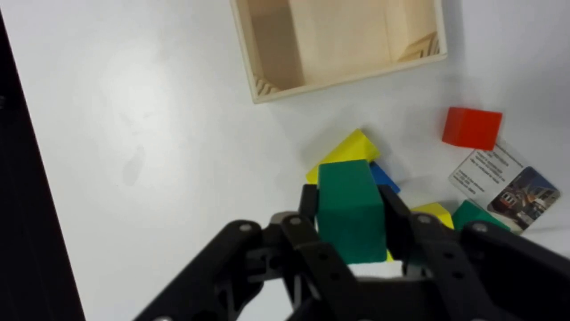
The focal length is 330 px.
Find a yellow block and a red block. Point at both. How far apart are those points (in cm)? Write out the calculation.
Yellow block: at (344, 154), depth ≈ 26.5 cm
Red block: at (478, 129), depth ≈ 25.0 cm
Offset in the image plane ≈ 10.2 cm
Depth offset = 26.5 - 25.0 = 1.5 cm
Straight-line distance = √(offset in the image plane² + depth offset²) = √(10.2² + 1.5²) = 10.3 cm
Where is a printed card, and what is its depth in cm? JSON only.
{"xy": [494, 171], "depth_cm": 28.3}
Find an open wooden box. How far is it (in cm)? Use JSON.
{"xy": [356, 75], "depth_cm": 21.8}
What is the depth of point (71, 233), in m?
0.322
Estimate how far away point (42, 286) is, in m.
1.162
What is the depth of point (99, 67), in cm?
28.9
